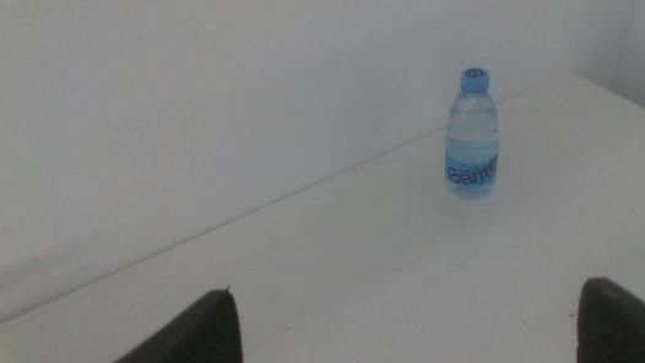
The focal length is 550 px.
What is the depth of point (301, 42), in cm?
61.4
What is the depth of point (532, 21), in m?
0.812
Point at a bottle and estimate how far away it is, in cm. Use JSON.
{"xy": [472, 124], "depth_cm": 63.1}
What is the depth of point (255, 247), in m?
0.665
